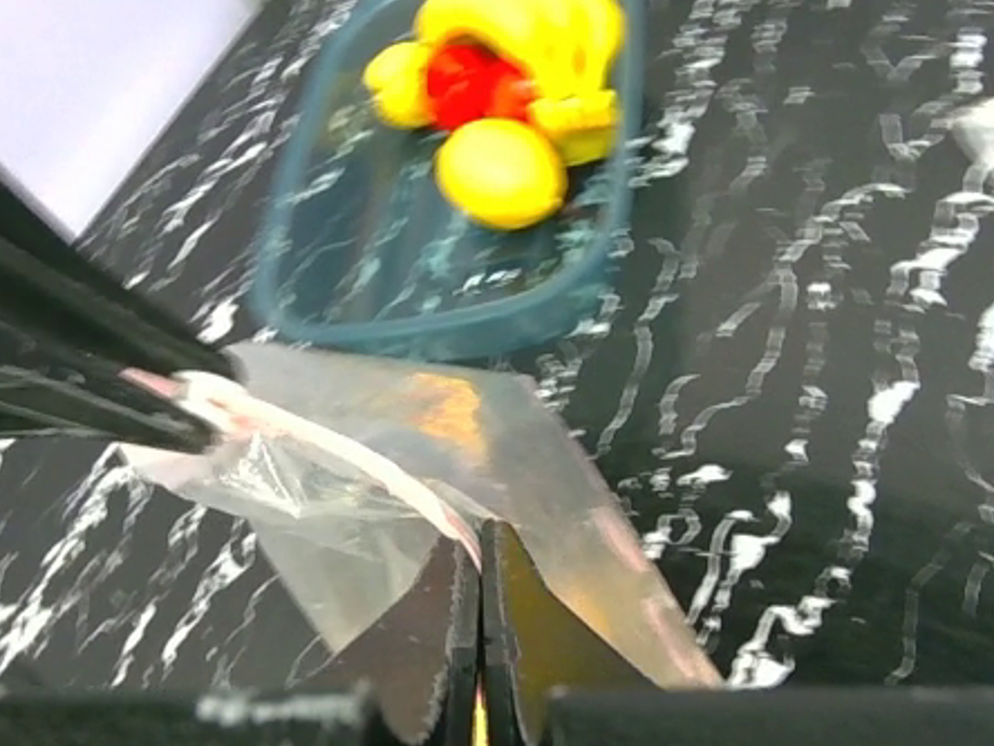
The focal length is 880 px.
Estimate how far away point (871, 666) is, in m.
0.396
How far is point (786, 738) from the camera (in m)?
0.033
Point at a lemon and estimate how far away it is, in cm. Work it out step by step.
Pixel: (498, 169)
Endpoints: (458, 129), (546, 217)
Size in the image = √((546 − 458)² + (217 − 129)²) = 124 px
Physical size ≈ 8.3 cm
Depth = focal length × physical size ÷ size in the image = 880 × 8.3 ÷ 124 = 58.9 cm
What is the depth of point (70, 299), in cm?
16.8
